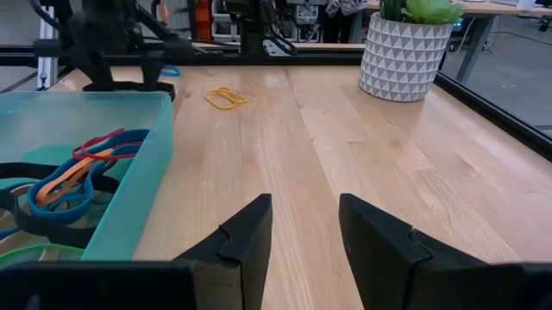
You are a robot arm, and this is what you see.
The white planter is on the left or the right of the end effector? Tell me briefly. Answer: Right, no doubt.
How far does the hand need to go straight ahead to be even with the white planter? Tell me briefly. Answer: Roughly 36.9 cm.
